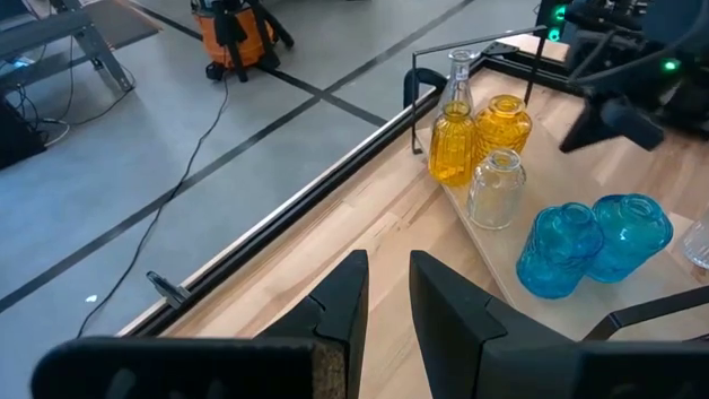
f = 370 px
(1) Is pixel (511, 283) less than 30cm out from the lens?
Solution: Nope.
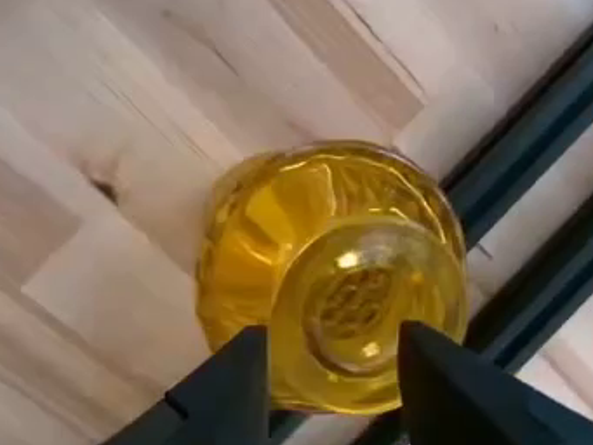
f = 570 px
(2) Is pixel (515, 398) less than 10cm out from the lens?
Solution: Yep.
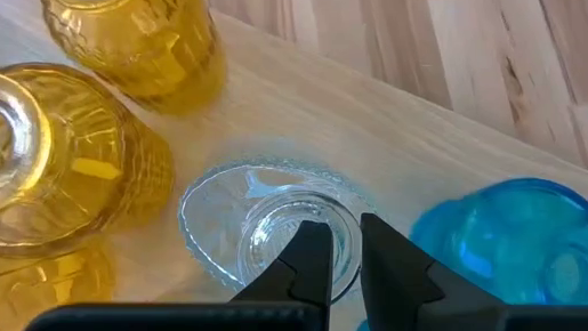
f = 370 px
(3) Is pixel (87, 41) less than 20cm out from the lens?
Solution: Yep.
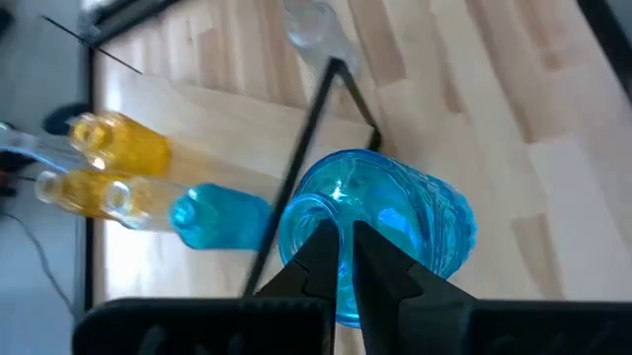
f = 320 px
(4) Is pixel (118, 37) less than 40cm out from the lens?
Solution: Nope.
